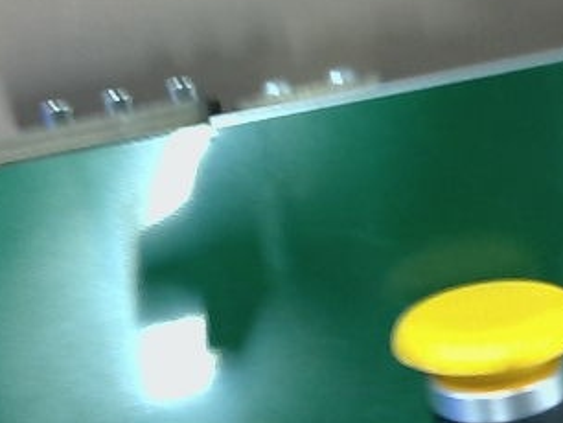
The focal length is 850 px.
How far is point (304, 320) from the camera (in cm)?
19.3
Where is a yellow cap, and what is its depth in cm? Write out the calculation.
Location: (490, 333)
Opposite edges: (491, 282), (491, 388)
Size in pixels = 388 - 282 = 106 px
Physical size ≈ 2.4 cm
Depth = focal length × physical size / size in pixels = 850 × 2.4 / 106 = 19.2 cm
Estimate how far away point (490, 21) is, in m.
0.25
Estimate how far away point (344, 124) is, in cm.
18.8
